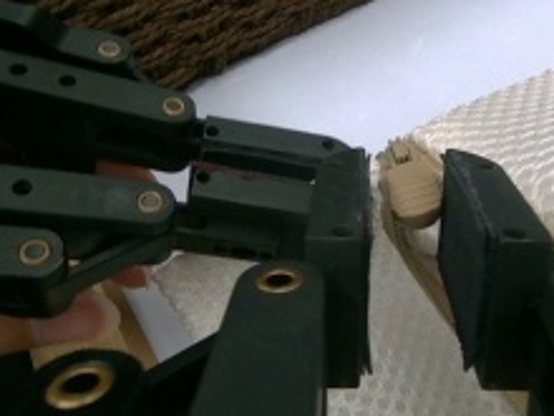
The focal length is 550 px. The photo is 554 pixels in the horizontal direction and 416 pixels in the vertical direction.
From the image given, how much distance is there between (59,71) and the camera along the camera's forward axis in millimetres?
134

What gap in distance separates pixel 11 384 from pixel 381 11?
8.88 inches

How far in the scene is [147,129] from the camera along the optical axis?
0.441ft

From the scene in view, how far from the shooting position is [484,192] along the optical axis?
82 millimetres

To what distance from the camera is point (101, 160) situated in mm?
148

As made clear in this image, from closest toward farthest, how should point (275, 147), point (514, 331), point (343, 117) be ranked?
point (514, 331) < point (275, 147) < point (343, 117)

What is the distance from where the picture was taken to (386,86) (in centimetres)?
23.5

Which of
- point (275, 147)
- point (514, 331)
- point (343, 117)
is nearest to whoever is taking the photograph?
point (514, 331)

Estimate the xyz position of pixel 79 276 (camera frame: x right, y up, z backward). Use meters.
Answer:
(-0.038, -0.013, -0.115)

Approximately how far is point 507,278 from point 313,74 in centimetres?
19.8

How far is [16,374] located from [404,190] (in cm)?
17.0

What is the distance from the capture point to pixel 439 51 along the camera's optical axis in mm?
240

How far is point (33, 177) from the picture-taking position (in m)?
0.117

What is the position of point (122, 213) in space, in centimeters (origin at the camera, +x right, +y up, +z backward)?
(-3.1, -0.1, -11.7)

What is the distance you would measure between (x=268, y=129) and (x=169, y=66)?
0.422ft

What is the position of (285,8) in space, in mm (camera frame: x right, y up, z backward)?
(5, 96, -259)

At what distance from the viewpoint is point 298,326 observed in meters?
0.061

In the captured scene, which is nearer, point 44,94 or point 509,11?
point 44,94

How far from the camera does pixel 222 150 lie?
0.139 m

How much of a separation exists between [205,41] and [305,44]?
5.0cm

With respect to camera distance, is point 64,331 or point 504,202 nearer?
point 504,202

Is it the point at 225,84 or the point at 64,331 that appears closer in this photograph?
the point at 64,331

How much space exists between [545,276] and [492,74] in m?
0.176
